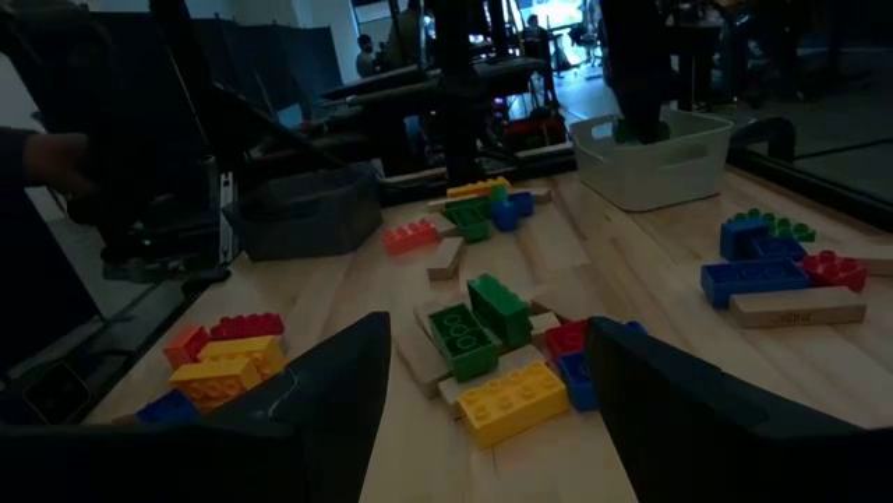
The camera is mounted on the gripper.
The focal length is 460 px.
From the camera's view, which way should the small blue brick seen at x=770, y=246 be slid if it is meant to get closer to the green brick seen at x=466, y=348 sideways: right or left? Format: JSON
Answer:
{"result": "left"}
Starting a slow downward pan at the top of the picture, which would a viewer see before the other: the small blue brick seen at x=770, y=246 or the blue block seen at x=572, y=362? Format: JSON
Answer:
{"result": "the small blue brick"}
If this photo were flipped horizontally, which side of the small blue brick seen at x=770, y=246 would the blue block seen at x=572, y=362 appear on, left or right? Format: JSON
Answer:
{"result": "right"}
